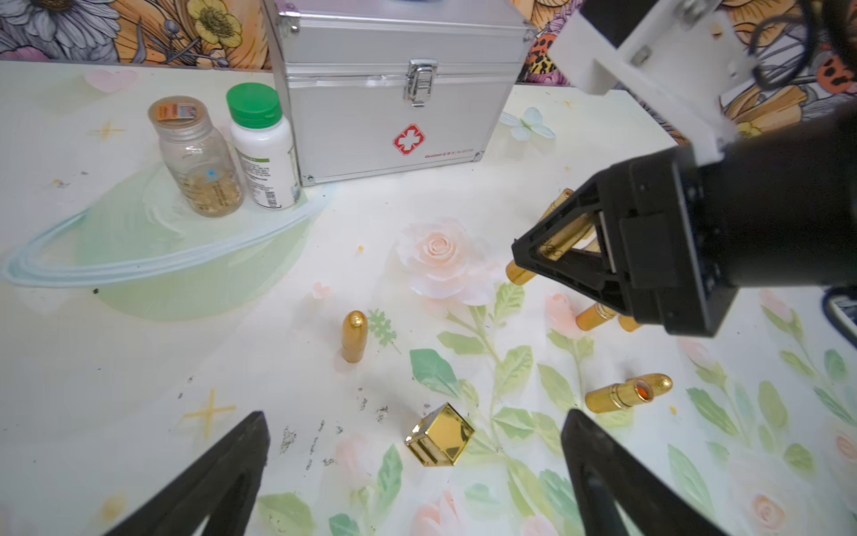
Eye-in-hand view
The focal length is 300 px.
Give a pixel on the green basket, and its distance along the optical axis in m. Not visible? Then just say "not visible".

not visible

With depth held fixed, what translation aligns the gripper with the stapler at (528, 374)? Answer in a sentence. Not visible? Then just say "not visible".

not visible

